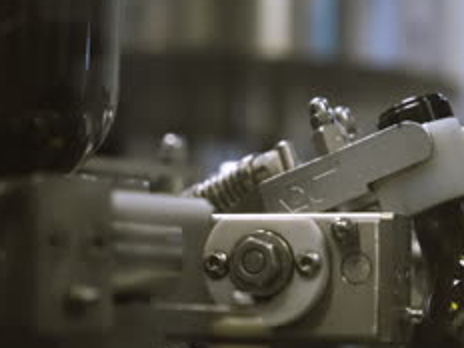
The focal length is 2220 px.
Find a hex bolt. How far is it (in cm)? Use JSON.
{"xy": [261, 263], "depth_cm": 88.2}
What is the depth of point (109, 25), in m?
0.875
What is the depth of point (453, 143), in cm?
89.8
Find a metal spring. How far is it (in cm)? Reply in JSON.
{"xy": [229, 185], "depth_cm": 93.3}
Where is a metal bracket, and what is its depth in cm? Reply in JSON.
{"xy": [347, 171], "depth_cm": 90.5}
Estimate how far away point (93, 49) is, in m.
0.858
